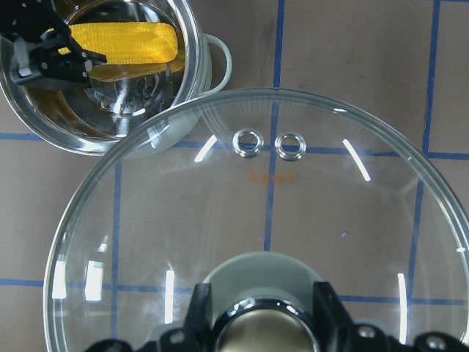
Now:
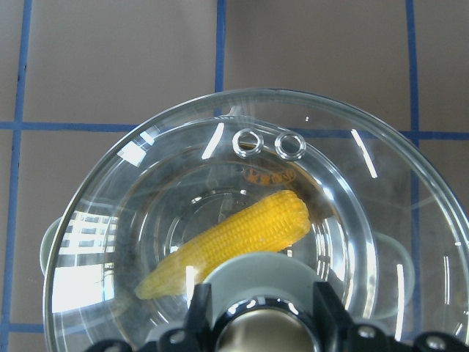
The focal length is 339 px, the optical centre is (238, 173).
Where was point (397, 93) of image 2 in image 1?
out of view
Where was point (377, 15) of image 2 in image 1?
out of view
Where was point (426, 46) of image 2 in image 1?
out of view
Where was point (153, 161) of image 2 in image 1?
out of view
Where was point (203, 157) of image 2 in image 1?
out of view
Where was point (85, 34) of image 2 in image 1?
out of view
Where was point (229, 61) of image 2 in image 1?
out of view
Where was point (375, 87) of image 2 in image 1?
out of view
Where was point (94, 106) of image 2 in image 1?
out of view
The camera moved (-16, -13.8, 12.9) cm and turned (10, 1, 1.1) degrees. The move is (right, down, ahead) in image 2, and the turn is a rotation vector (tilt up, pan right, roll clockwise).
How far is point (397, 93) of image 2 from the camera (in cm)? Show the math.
Match in image 1: out of view, so can't triangulate
Depth ≈ 41.6 cm
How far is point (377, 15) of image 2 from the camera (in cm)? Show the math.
Match in image 1: out of view, so can't triangulate
Depth ≈ 42.3 cm
